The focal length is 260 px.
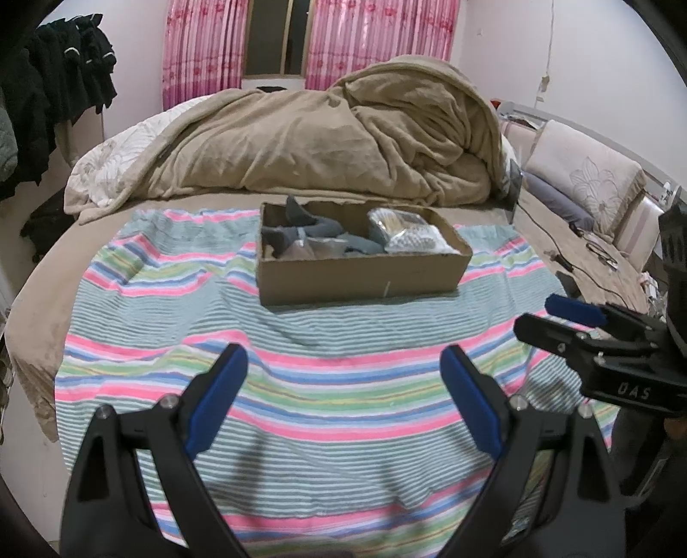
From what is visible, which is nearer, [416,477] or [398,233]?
[416,477]

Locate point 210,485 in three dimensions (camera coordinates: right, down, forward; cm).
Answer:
(-8.4, 13.4, 11.3)

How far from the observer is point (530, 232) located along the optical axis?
0.655 metres

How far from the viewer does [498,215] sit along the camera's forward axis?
0.719 meters

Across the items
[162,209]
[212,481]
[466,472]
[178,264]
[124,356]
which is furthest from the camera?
[162,209]

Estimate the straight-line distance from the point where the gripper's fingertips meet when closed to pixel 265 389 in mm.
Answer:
118

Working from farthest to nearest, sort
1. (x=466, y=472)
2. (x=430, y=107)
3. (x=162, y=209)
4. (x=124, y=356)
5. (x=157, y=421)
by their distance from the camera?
(x=430, y=107)
(x=162, y=209)
(x=124, y=356)
(x=466, y=472)
(x=157, y=421)

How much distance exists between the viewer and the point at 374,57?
206.5cm

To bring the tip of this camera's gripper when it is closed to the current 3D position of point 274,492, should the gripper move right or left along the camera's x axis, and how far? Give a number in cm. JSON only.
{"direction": "left", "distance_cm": 4.5}

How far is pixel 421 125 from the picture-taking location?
547 millimetres

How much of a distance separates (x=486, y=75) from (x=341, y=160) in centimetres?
253.8

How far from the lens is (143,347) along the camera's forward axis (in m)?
0.218

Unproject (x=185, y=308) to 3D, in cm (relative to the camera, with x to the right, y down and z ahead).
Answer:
(-17.9, 3.6, 26.4)

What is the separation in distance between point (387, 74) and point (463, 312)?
1.911 feet

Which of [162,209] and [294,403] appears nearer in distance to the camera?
[294,403]

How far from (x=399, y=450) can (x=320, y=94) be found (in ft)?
2.930

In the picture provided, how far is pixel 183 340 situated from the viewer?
215mm

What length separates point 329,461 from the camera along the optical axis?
0.177 m

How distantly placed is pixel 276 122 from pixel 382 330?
535mm

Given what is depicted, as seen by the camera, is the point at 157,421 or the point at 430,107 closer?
the point at 157,421

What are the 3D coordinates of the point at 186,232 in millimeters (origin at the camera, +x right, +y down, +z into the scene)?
(-251, -72, 369)

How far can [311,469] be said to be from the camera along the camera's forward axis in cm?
15.3

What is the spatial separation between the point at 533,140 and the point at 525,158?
0.484ft

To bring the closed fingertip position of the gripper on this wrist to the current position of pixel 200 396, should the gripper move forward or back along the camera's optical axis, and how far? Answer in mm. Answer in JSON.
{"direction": "back", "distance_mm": 55}

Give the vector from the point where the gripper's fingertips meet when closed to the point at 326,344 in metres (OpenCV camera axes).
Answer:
(-0.015, 0.033, 0.131)

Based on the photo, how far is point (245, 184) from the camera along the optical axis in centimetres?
53.5

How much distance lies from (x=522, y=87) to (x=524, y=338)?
2.430 metres
